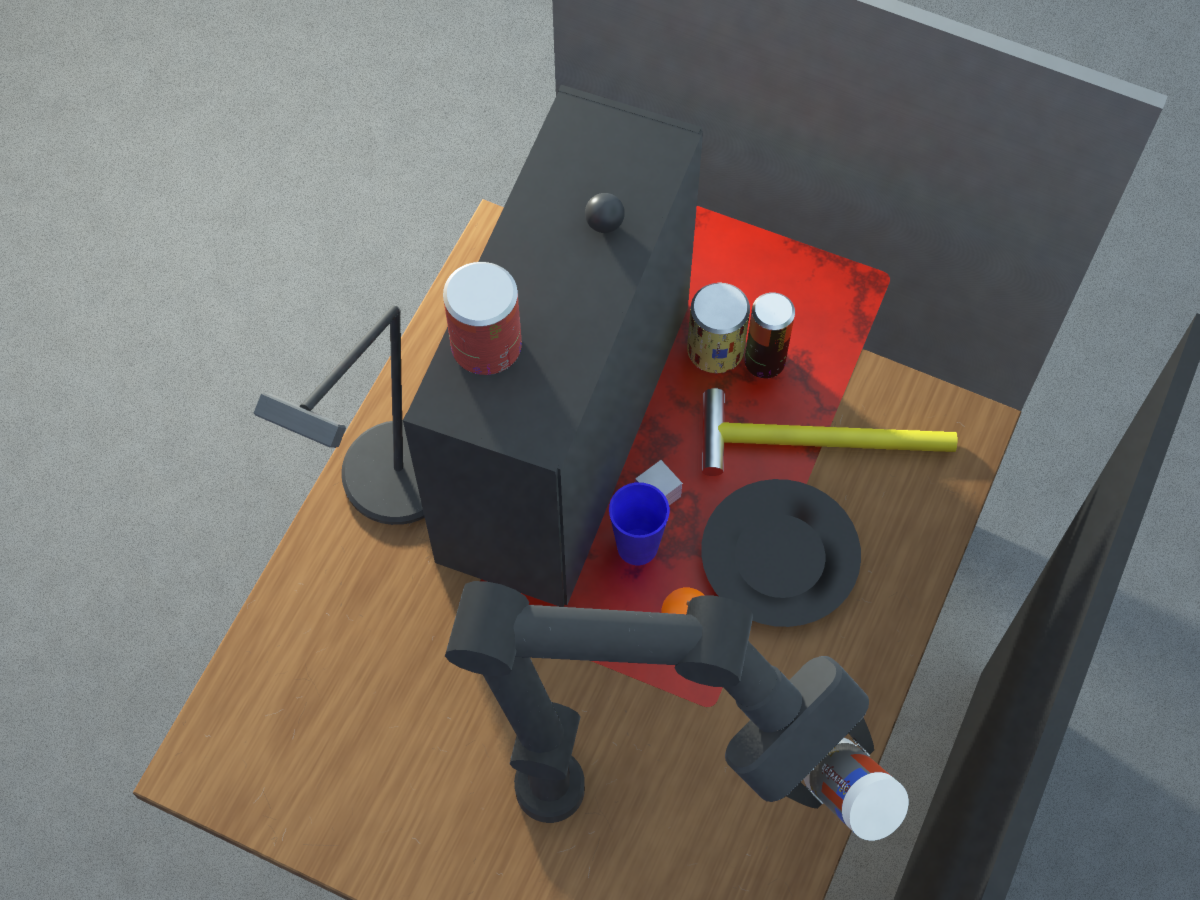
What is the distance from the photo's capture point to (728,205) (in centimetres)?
260.0

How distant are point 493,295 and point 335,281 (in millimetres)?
1695

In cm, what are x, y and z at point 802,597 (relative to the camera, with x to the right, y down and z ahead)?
(24.5, 17.8, 212.8)

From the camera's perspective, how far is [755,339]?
2.19m

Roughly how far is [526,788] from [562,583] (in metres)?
0.24

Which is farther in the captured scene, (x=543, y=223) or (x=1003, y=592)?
(x=1003, y=592)

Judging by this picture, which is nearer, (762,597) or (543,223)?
(543,223)

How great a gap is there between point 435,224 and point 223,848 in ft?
4.12

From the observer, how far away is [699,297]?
2.19m

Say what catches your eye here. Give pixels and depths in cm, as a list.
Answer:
- can [769,335]: 216.2 cm
- hammer [804,436]: 220.4 cm

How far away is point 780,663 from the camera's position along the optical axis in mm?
2099

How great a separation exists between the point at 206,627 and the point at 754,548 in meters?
1.28

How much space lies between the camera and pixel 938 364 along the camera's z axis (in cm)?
271.8

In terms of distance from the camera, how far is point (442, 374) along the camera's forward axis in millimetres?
1832

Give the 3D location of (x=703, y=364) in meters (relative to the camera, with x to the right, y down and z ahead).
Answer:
(0.132, -0.109, 2.253)

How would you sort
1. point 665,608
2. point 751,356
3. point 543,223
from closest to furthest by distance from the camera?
point 543,223 → point 665,608 → point 751,356

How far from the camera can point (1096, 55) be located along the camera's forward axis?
3.62 m

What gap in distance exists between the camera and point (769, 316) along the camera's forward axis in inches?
84.73
